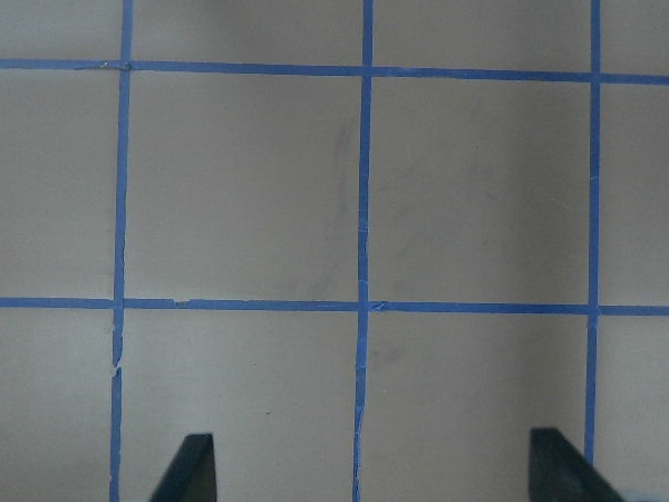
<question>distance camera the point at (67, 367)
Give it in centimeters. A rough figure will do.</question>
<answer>51 centimeters</answer>
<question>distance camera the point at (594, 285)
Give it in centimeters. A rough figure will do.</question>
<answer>53 centimeters</answer>
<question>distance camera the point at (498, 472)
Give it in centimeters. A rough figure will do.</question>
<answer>53 centimeters</answer>
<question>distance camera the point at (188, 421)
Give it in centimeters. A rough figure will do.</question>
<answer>51 centimeters</answer>
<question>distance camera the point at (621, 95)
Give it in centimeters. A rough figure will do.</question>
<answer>54 centimeters</answer>
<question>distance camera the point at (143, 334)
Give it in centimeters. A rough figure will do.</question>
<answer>51 centimeters</answer>
